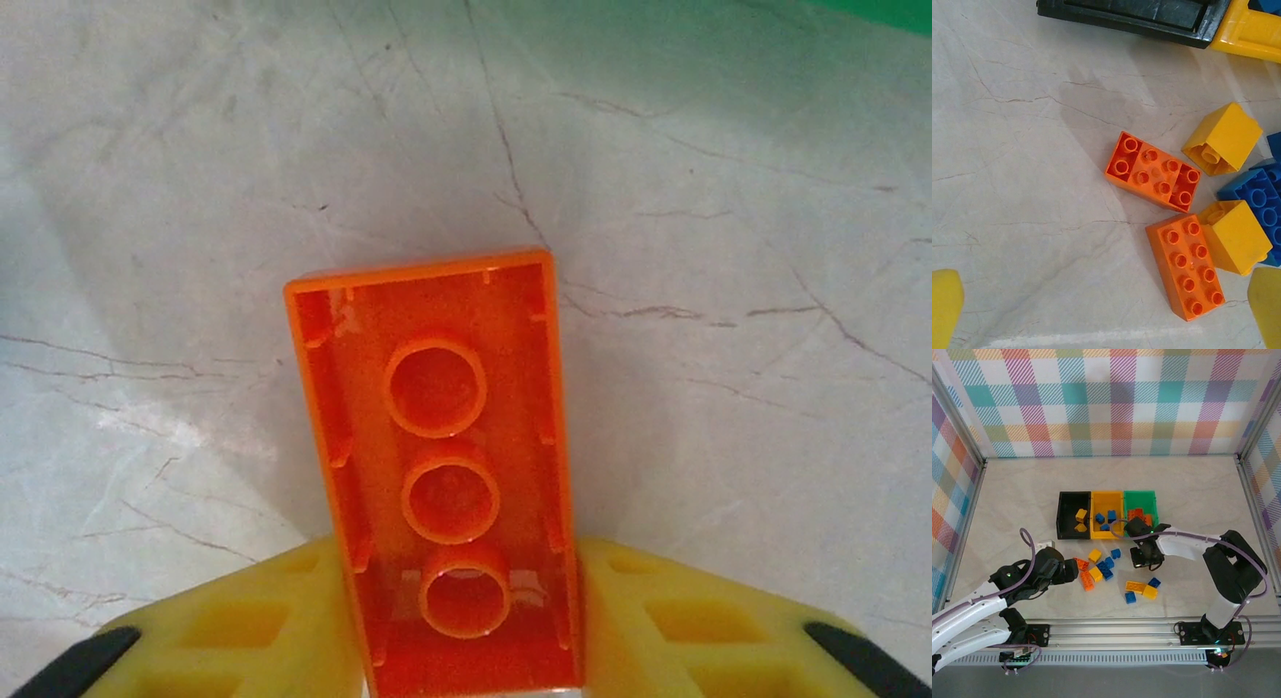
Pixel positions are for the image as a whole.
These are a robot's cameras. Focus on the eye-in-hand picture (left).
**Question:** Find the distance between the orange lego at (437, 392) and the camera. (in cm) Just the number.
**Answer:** 8.0

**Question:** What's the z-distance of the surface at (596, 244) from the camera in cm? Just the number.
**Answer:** 8.0

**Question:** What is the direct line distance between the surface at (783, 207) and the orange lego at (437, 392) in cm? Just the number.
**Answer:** 5.4

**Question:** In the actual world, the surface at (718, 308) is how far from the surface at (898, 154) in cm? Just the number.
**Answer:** 3.0

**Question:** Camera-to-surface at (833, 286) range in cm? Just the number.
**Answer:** 8.0

